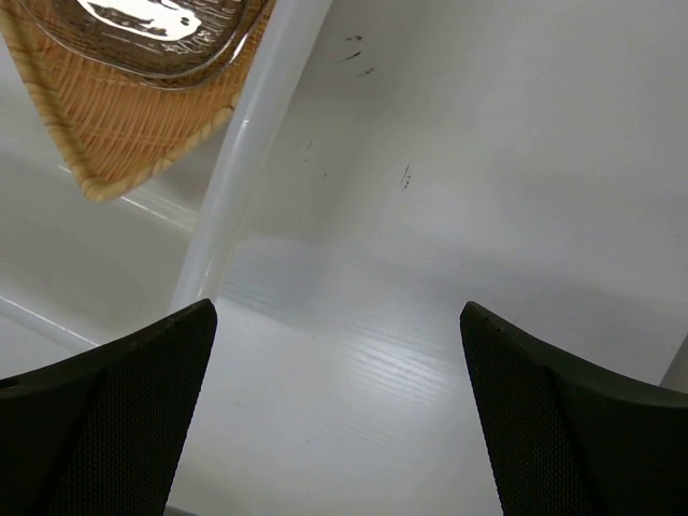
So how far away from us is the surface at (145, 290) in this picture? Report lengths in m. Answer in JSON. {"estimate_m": 0.263}
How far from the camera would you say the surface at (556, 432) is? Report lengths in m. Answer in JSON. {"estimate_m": 0.078}
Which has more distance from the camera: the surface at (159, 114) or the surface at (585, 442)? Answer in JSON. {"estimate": "surface at (159, 114)"}
